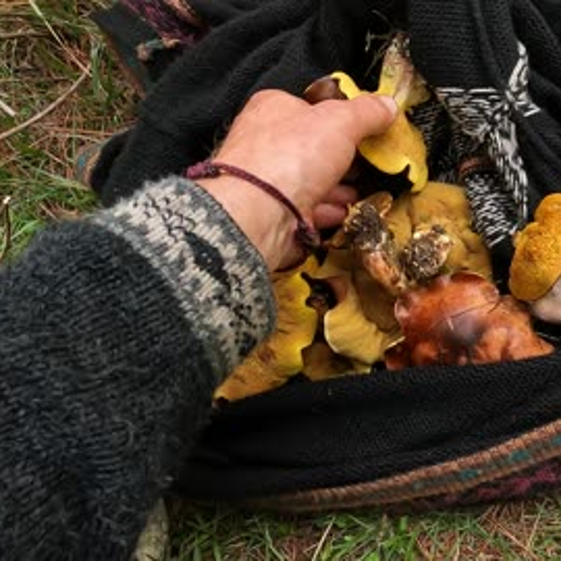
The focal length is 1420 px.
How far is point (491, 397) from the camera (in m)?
0.75
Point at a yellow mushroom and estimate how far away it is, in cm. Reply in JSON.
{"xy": [402, 131], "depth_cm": 76.9}
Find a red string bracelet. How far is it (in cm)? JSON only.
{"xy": [266, 188], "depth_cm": 67.3}
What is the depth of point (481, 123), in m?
0.78
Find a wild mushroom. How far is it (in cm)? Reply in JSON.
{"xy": [462, 325], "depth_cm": 75.0}
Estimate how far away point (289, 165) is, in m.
0.69
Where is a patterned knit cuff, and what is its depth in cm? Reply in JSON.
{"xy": [200, 264], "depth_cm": 63.4}
